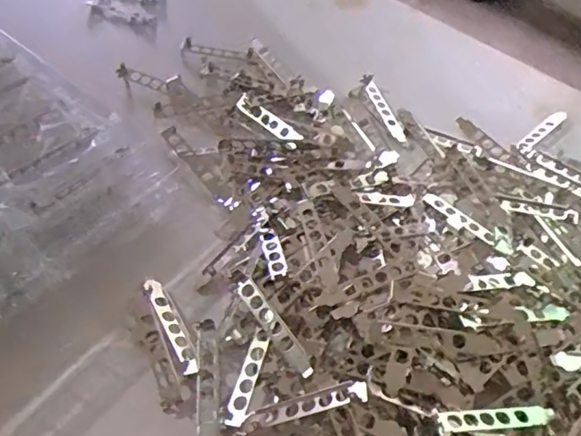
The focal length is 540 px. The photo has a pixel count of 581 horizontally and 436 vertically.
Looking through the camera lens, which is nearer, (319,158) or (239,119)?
(319,158)

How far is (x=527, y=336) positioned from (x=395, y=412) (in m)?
0.144

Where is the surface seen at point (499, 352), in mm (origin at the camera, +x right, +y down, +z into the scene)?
(192, 124, 495)

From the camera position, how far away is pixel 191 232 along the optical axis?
0.580m

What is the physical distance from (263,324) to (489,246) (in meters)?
0.268

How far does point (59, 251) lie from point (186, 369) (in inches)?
6.65

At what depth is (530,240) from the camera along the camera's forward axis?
23.54 inches

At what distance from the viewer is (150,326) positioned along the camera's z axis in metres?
0.519

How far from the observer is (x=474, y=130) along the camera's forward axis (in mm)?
721

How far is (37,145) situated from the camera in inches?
22.29

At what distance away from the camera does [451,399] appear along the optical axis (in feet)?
1.534

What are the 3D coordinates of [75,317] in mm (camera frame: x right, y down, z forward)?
(-202, 94, 506)

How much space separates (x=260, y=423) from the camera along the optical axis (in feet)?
1.520

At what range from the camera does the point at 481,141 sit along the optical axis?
71.3 cm

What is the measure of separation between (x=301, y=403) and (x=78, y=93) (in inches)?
16.21

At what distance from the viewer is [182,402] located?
18.82 inches

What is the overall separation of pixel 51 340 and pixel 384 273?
1.049 feet

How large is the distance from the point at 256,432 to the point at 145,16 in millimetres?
647

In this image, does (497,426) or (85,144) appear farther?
(85,144)

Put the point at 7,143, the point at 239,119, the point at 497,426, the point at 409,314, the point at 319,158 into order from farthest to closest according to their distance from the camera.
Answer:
1. the point at 239,119
2. the point at 319,158
3. the point at 7,143
4. the point at 409,314
5. the point at 497,426

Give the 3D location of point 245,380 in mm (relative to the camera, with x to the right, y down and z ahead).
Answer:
(-40, 144, 476)

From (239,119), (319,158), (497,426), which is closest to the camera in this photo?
(497,426)

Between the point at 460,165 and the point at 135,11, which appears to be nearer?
the point at 460,165
